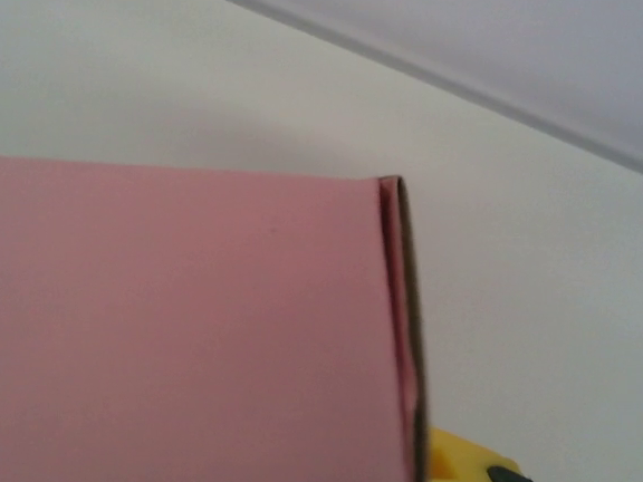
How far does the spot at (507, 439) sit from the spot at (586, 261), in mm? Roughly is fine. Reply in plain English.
Roughly 164 millimetres.
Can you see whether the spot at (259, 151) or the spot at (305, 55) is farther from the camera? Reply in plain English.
The spot at (305, 55), I'd say.
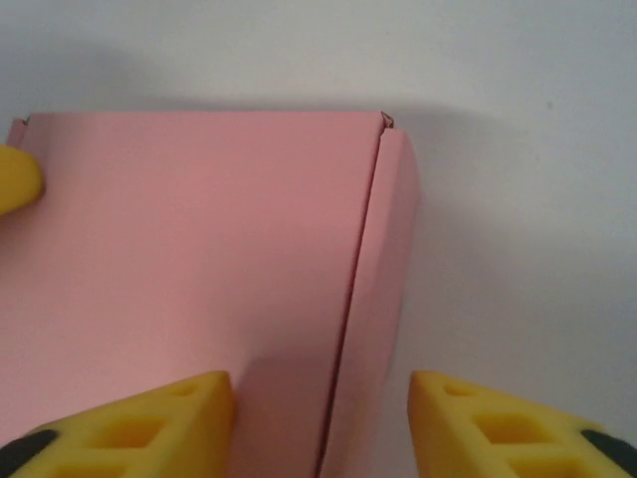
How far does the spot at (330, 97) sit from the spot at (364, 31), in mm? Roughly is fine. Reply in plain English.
Roughly 29 millimetres.
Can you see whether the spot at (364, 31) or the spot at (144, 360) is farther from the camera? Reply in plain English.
The spot at (364, 31), I'd say.
